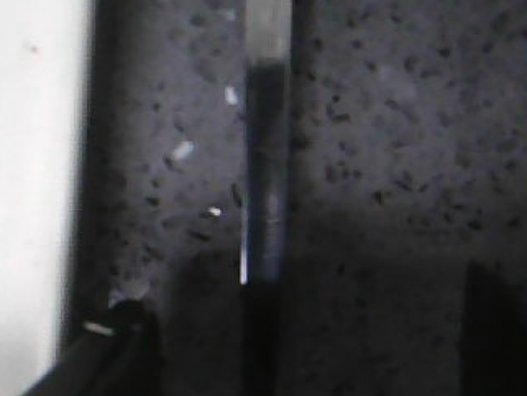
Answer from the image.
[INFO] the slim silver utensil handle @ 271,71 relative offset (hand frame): left: 8 mm / up: 33 mm / forward: 32 mm
